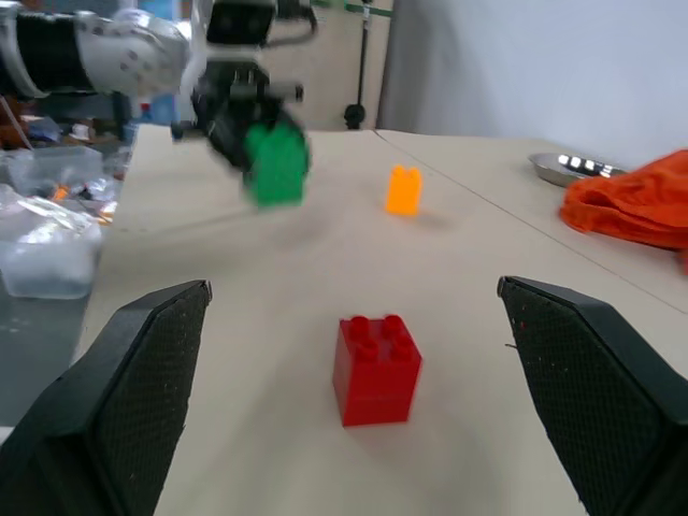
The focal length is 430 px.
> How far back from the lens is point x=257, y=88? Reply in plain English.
Along the camera's viewing axis, point x=257, y=88 is 28.9cm out.
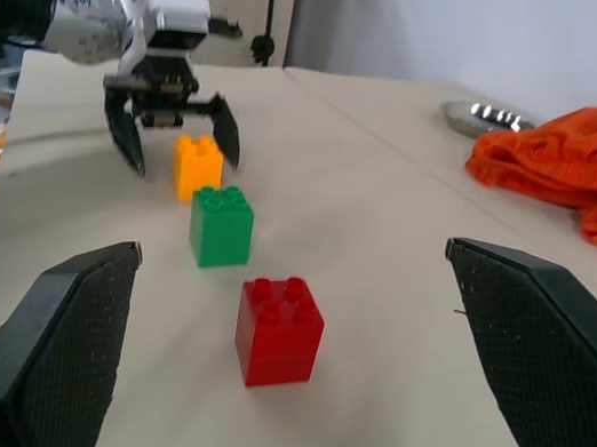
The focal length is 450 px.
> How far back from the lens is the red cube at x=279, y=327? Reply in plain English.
Along the camera's viewing axis, the red cube at x=279, y=327 is 19.2cm out.
